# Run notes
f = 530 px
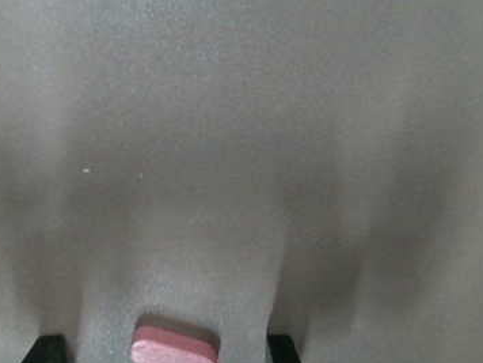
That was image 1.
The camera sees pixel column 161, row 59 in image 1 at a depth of 13.7 centimetres.
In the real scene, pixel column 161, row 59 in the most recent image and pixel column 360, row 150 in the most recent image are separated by 5.9 centimetres, point to point.
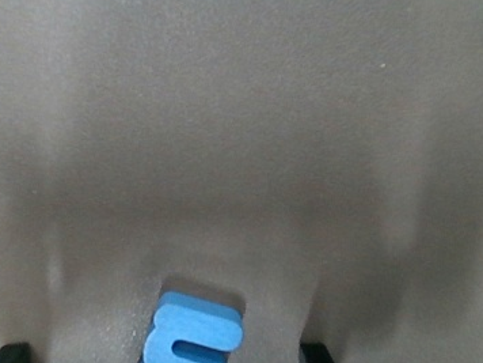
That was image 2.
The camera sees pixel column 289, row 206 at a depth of 14.2 centimetres.
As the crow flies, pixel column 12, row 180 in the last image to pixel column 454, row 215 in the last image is 11.9 centimetres.
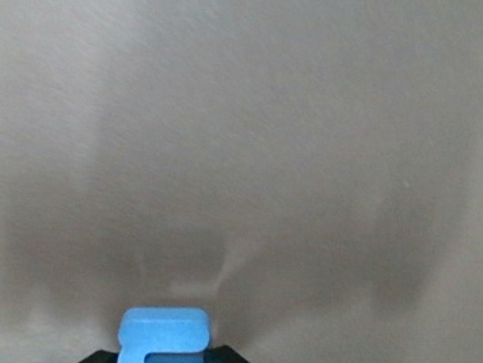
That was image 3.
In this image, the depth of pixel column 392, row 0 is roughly 15.6 centimetres.
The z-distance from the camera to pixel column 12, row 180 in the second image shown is 13.5 centimetres.
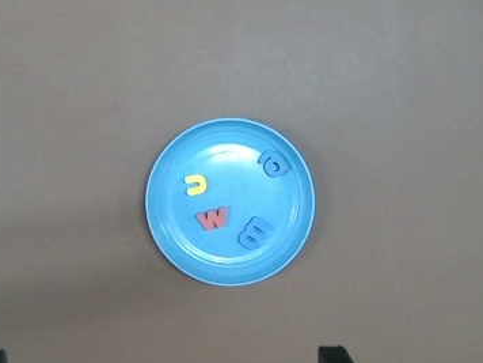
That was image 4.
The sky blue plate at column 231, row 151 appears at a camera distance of 63.3 centimetres.
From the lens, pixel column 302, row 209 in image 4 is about 63.5 centimetres away.
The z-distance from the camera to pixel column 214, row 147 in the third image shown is 15.8 centimetres.
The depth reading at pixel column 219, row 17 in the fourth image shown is 62.0 centimetres.
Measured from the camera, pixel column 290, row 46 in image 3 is 15.5 centimetres away.
